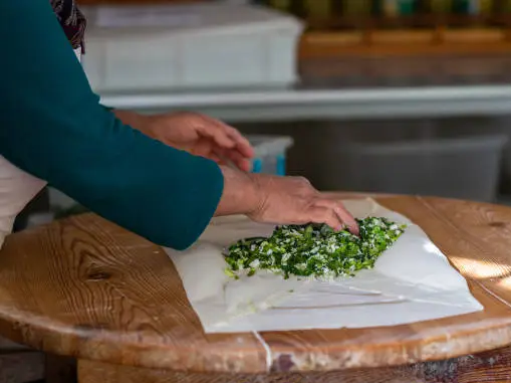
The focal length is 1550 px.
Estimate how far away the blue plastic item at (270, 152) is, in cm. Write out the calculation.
Edges: (248, 139), (293, 140)
Real size ≈ 8.2 cm
Apparent size = sqrt((293 - 248)^2 + (140 - 139)^2) = 45 px
Depth = focal length * real size / apparent size = 1550 * 8.2 / 45 = 282.4 cm
